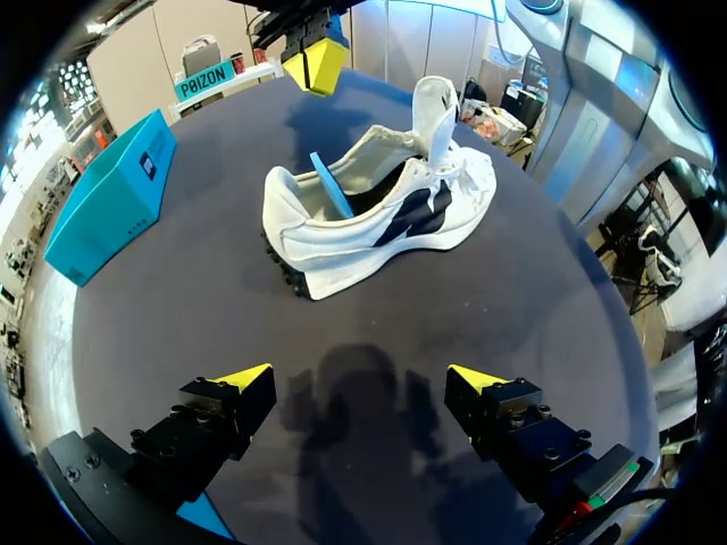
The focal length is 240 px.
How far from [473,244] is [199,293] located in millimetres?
334

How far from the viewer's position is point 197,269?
255 mm

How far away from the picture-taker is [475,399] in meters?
0.072

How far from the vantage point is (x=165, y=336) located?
213 millimetres

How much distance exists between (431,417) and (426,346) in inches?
2.64

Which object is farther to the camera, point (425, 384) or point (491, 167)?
point (491, 167)

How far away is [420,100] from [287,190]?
5.62 inches

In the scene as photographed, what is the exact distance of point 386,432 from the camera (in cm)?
17.7

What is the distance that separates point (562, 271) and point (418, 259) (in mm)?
217

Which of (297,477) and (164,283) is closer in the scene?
(297,477)

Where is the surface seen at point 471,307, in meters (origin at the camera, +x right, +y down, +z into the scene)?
(0.114, 0.030, 0.229)

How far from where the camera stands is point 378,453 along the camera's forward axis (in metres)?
0.167

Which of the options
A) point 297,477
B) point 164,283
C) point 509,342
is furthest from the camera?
point 164,283

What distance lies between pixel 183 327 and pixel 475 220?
0.364 metres

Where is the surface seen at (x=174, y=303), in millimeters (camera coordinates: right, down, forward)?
(-235, 33, 233)

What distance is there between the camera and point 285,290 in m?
0.241

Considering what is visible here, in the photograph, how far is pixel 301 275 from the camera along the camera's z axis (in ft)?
0.702

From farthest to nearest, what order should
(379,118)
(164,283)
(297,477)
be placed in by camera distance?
1. (379,118)
2. (164,283)
3. (297,477)

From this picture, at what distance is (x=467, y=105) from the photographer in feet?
5.696

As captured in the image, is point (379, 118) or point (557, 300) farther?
point (379, 118)

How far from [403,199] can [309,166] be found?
0.222m

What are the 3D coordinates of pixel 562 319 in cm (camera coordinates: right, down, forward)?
(24.8, 5.2, 21.6)

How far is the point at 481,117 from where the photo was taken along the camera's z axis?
1.625 m
